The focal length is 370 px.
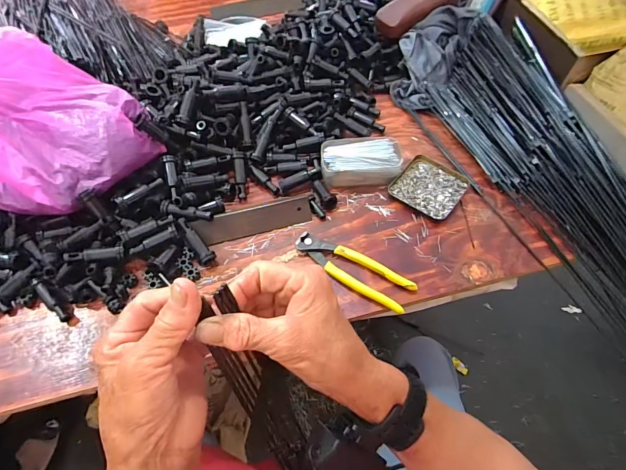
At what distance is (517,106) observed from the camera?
574 mm

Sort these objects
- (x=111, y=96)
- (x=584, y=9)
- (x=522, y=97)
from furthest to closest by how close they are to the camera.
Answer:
(x=584, y=9), (x=522, y=97), (x=111, y=96)

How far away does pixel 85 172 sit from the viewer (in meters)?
0.479

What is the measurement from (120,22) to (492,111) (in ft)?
2.324

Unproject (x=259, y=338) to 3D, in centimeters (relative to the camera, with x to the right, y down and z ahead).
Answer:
(-3.5, 6.9, 24.2)

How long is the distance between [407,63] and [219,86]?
1.036 ft

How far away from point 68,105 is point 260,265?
0.396 metres

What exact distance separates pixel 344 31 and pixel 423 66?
154 mm

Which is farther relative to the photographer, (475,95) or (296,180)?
(475,95)

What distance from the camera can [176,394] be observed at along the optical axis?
0.231m

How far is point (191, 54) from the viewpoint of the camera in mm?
709

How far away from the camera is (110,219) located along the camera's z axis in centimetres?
48.4

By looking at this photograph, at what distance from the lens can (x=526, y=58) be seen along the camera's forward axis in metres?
0.604

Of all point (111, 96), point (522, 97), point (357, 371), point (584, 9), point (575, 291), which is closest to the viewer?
point (357, 371)

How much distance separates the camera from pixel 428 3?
0.636m

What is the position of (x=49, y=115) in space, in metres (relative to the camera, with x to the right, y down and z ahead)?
(-0.330, -0.147, 0.494)

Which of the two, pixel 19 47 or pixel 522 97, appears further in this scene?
pixel 522 97

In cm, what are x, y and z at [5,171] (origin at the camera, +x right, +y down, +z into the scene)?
(-33.9, -6.7, 43.2)

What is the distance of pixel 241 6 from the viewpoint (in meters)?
0.824

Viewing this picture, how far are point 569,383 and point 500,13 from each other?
3.463 feet

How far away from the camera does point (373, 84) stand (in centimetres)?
67.3

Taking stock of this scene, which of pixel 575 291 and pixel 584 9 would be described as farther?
pixel 584 9

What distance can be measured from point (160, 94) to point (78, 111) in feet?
0.428
